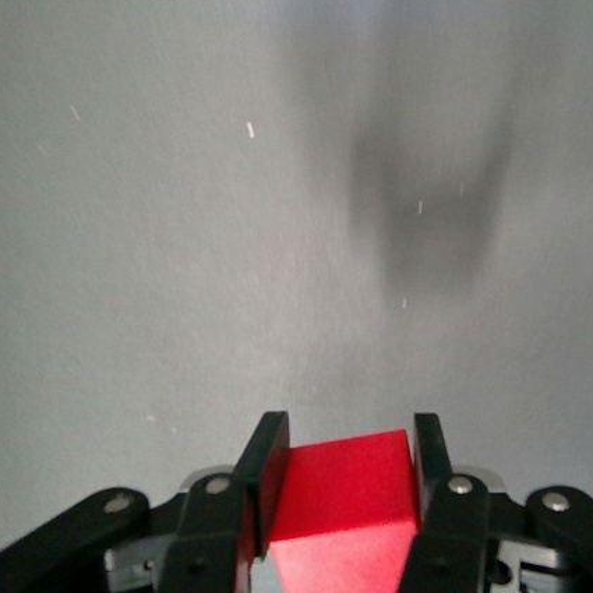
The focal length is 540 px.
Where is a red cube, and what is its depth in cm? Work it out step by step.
Location: (341, 490)
Endpoints: (276, 511), (417, 511)
Apparent size = 417 − 276 = 141 px
True size ≈ 3.4 cm
Depth = focal length × true size / apparent size = 540 × 3.4 / 141 = 13.0 cm
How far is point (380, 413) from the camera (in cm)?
25.2
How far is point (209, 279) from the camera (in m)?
0.223
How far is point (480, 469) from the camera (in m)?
0.266
